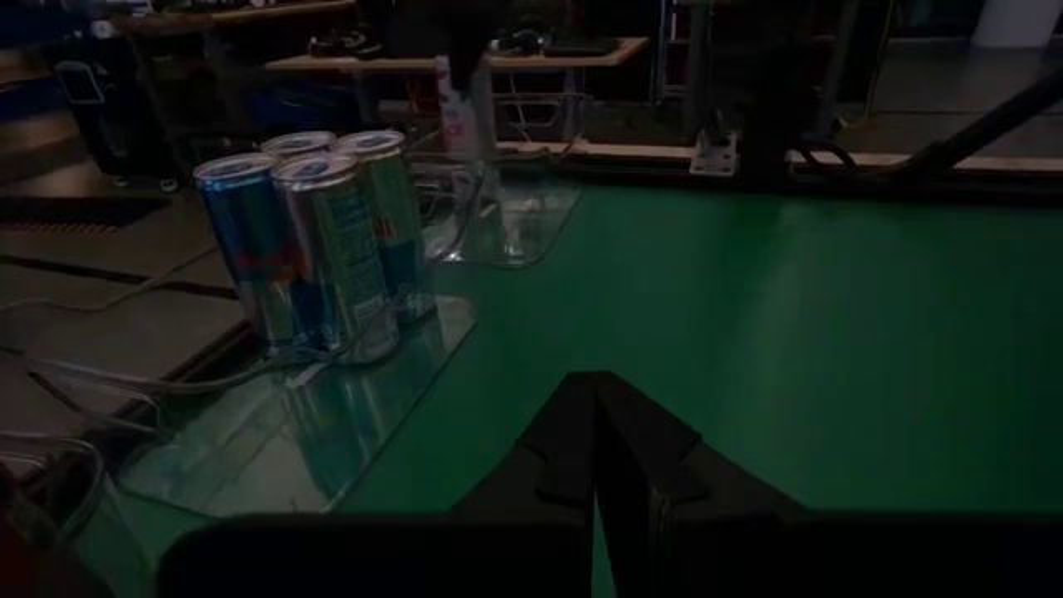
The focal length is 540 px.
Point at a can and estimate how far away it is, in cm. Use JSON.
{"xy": [316, 180], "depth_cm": 31.7}
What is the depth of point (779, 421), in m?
0.313
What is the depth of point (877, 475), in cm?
27.6
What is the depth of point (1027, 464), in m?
0.276
